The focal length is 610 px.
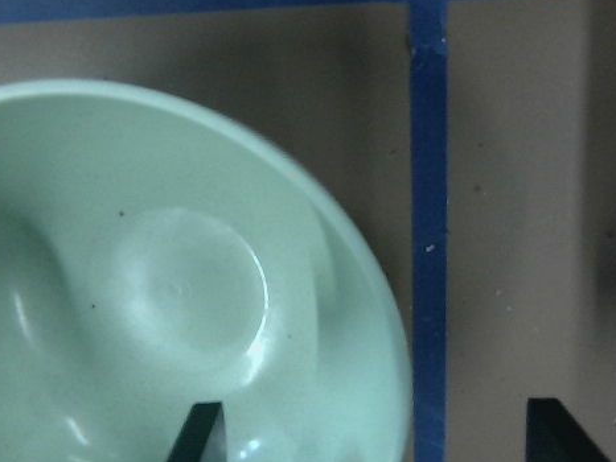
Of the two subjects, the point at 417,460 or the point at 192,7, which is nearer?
the point at 192,7

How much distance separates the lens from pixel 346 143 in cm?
17.0

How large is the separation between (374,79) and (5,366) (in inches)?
5.20

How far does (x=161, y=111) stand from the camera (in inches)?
4.93

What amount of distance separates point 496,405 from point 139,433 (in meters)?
0.11

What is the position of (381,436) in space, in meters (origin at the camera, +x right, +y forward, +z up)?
(0.017, 0.140, -0.046)

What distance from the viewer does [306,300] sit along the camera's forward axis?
0.17 m

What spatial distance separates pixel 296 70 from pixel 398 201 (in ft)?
0.15

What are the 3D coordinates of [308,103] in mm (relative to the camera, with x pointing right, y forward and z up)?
(0, 168, 35)

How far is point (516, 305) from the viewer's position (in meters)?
0.18

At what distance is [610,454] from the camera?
0.634 ft

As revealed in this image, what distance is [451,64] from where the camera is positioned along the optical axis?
16.1cm

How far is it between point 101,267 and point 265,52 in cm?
8.0

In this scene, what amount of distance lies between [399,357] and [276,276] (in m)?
0.06

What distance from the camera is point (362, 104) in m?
0.17

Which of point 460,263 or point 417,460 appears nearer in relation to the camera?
point 460,263

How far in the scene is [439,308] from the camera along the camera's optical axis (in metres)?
0.18

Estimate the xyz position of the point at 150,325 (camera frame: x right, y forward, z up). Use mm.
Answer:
(-48, 191, -29)

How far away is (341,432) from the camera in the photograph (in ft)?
0.52

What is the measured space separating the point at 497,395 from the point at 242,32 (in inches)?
5.18

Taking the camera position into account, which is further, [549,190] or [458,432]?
[458,432]
